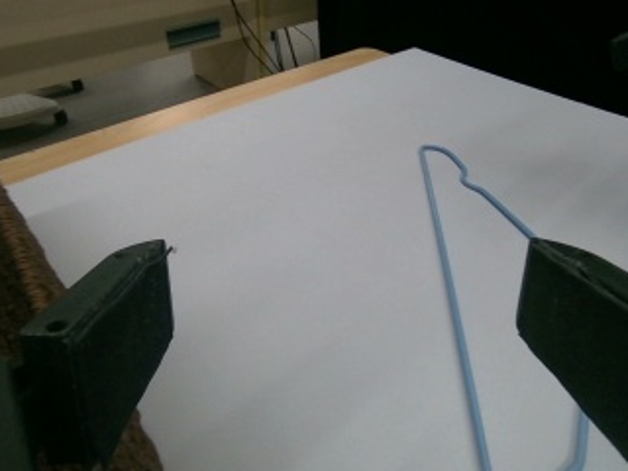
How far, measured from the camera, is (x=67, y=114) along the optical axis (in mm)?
1721

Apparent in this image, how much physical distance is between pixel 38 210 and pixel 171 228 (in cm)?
12.6

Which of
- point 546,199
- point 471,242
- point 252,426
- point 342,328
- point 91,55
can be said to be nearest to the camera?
point 252,426

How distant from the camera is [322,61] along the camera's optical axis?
2.238 ft

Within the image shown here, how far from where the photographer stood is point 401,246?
34.3 centimetres

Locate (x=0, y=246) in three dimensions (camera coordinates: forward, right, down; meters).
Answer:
(0.327, -0.248, 0.009)

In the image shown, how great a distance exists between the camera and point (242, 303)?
11.61 inches

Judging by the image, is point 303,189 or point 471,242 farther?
point 303,189

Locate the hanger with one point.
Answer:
(448, 265)

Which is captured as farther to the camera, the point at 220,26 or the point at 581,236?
the point at 220,26

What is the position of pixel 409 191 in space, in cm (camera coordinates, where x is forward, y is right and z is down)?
(39.8, 8.8, -4.1)

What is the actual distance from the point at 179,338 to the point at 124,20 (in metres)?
1.367

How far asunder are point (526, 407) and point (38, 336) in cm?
25.9

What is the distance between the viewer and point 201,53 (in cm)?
194.1

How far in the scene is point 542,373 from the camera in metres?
0.261

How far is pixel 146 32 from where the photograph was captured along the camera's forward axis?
1.363 metres

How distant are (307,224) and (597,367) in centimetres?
29.2

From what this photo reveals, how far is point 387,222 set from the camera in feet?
1.194
